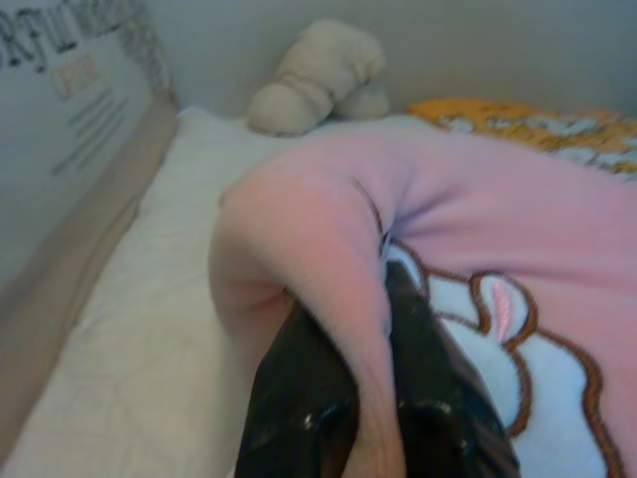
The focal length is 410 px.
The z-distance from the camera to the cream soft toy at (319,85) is 1078 mm.
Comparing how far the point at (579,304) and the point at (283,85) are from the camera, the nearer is the point at (579,304).
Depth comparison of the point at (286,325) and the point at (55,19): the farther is the point at (55,19).
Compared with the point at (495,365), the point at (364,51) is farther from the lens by 1013 mm.
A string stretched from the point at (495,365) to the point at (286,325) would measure 51 mm.
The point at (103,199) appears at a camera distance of 649 mm.
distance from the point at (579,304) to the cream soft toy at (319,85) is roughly 1063 mm
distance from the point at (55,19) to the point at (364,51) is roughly 744 mm
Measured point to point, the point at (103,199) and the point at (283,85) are 593 mm apart.
